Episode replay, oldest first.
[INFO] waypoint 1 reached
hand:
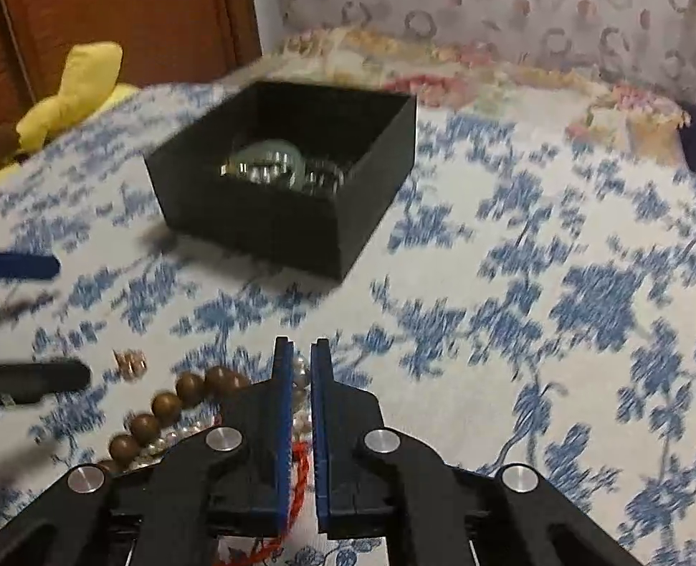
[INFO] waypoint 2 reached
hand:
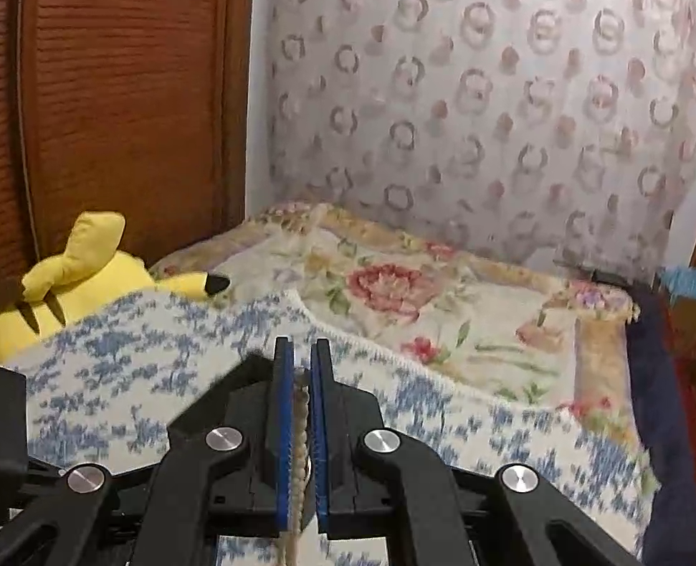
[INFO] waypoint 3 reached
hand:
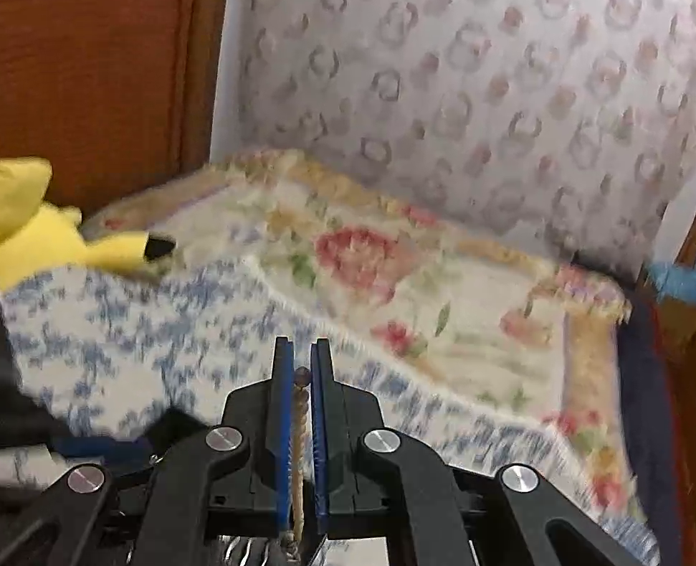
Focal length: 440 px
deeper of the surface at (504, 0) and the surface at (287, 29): the surface at (287, 29)
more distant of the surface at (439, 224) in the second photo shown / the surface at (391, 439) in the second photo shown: the surface at (439, 224) in the second photo shown
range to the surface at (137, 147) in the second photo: 106.4 cm
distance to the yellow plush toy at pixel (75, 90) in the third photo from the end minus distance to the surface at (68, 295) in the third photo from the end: 33.1 cm
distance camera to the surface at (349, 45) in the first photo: 127.1 cm
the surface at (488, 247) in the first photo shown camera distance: 24.8 cm
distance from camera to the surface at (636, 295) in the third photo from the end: 21.5 cm
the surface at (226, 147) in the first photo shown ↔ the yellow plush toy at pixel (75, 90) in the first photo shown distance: 48.7 cm
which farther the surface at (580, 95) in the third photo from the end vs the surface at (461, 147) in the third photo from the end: the surface at (580, 95) in the third photo from the end
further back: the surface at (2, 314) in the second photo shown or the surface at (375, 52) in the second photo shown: the surface at (375, 52) in the second photo shown
